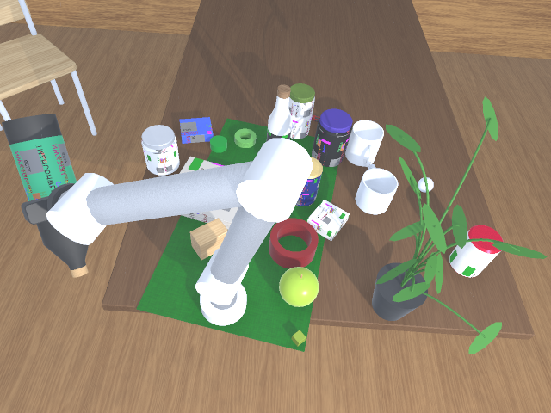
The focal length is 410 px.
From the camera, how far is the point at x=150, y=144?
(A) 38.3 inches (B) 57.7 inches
(A) 38.3 inches
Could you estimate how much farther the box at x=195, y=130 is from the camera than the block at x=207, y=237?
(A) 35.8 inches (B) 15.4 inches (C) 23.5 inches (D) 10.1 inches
(D) 10.1 inches
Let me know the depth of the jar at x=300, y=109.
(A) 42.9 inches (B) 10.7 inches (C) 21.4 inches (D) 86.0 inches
(A) 42.9 inches
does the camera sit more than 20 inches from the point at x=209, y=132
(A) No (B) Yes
(B) Yes
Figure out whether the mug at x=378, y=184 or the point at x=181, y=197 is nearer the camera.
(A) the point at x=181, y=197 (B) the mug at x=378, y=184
(A) the point at x=181, y=197
